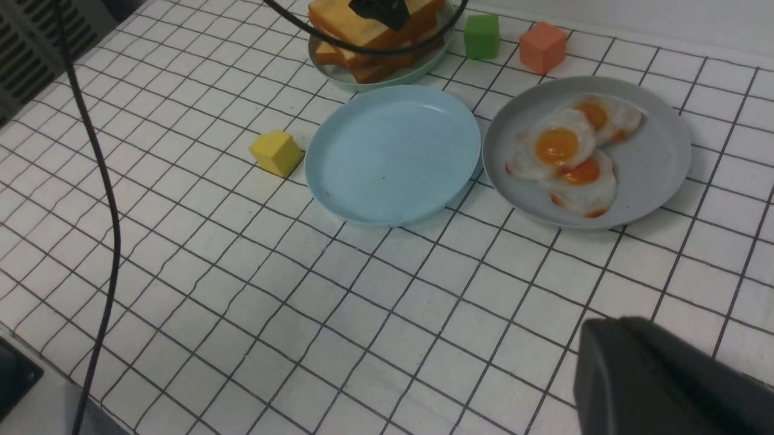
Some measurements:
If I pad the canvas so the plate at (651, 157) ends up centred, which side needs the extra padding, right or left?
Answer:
right
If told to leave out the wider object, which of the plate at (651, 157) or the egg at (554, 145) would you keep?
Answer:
the egg
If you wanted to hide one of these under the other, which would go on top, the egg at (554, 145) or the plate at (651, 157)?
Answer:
the plate
